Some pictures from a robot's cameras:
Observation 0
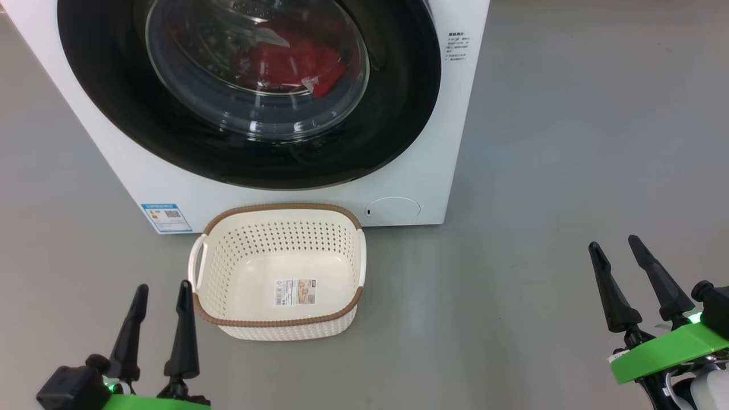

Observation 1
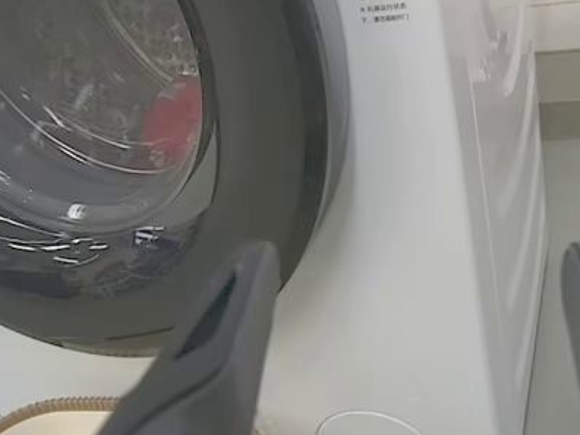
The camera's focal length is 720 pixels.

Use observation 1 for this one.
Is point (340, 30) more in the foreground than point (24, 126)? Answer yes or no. Yes
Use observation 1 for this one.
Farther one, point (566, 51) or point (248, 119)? Point (566, 51)
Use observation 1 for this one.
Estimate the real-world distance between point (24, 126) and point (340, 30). ~12.9 inches
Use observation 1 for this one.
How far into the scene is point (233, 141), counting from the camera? ~16.8 inches
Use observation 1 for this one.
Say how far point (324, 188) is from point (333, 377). ~7.7 inches
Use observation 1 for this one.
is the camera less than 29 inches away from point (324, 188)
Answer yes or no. Yes
